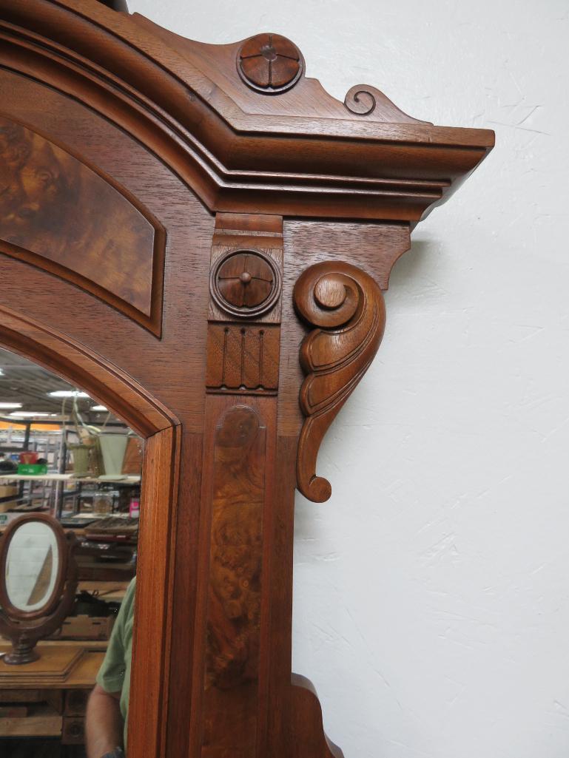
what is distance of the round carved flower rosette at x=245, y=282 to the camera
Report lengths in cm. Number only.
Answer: 70.3
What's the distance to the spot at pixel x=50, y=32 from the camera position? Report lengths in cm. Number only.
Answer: 69.1
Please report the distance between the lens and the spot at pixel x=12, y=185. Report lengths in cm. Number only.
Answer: 70.1
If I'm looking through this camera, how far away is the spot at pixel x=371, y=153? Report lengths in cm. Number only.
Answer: 70.1
